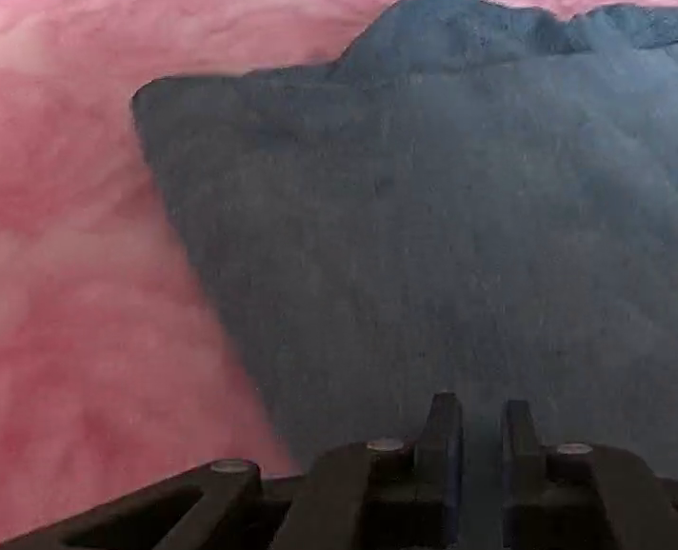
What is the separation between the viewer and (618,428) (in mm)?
172

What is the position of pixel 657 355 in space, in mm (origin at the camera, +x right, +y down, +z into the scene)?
(91, 24, 189)

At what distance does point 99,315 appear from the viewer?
7.95 inches

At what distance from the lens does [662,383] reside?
0.182 m

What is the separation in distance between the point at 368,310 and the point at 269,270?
3.1 centimetres

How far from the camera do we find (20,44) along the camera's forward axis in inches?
12.67

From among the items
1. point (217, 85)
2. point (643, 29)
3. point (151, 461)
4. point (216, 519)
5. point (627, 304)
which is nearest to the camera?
point (216, 519)

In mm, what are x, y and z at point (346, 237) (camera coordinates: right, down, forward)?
(2, -11, 215)

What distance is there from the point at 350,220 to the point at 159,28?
0.192m

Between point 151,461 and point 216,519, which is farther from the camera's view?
point 151,461

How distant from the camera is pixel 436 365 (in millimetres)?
185

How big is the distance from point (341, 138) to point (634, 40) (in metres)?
0.174

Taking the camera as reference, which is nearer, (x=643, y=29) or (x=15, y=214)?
(x=15, y=214)

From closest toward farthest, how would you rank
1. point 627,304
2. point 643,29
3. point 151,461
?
point 151,461 → point 627,304 → point 643,29

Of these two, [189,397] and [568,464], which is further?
[189,397]

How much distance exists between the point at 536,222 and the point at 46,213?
16.8cm

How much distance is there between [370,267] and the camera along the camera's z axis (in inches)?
8.15

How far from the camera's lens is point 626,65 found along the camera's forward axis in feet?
0.996

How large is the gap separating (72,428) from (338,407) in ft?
0.232

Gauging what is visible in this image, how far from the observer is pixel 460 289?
203 millimetres

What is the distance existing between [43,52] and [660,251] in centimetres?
29.1

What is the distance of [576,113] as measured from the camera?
0.272 m

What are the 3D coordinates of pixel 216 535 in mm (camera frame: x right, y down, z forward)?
(-16, 31, 81)
